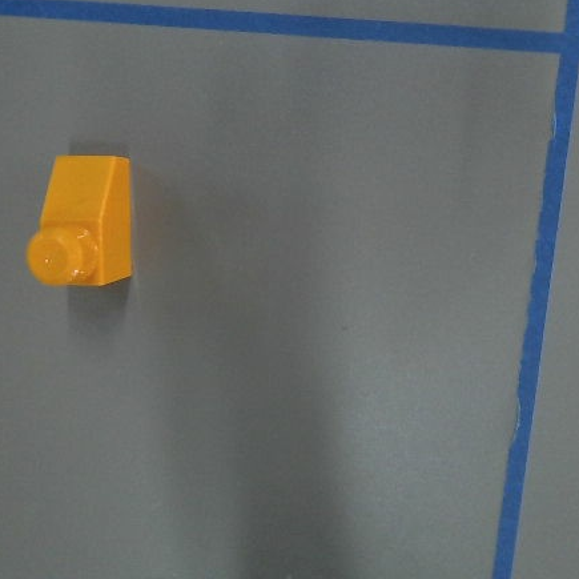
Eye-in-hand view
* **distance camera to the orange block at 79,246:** 283mm.
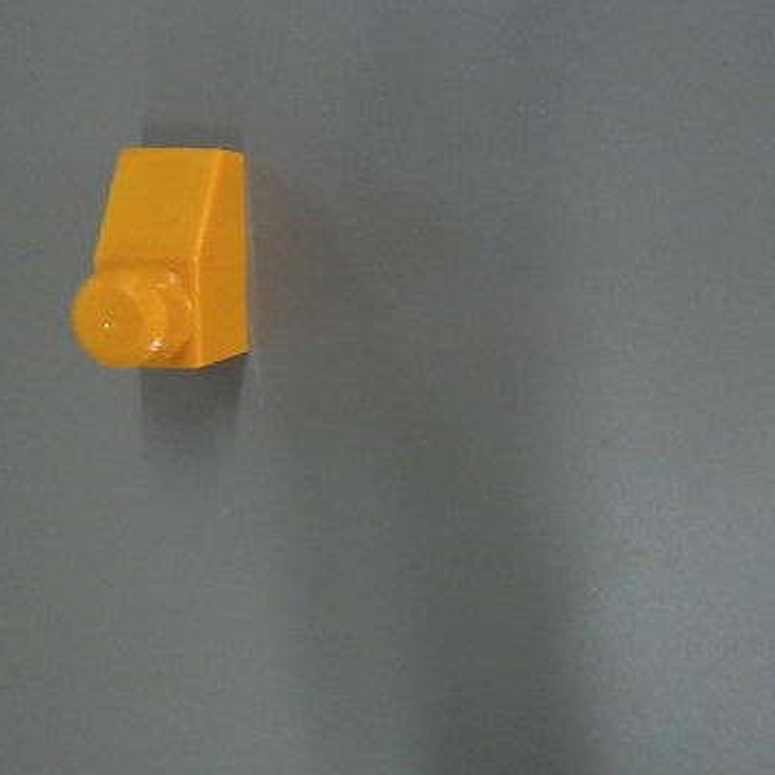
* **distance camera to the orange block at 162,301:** 274mm.
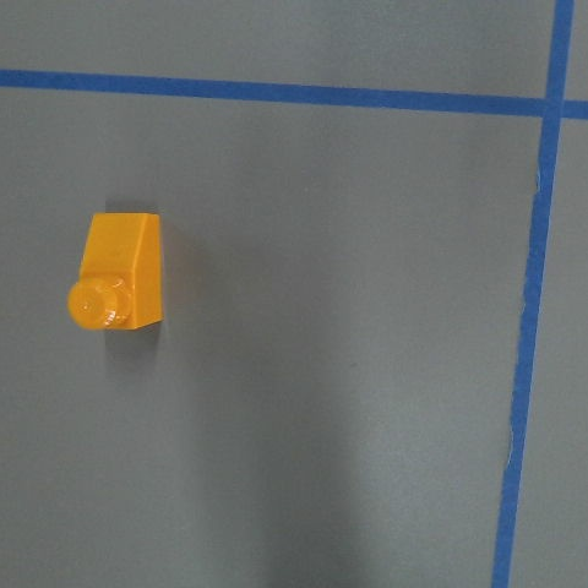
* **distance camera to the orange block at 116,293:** 294mm.
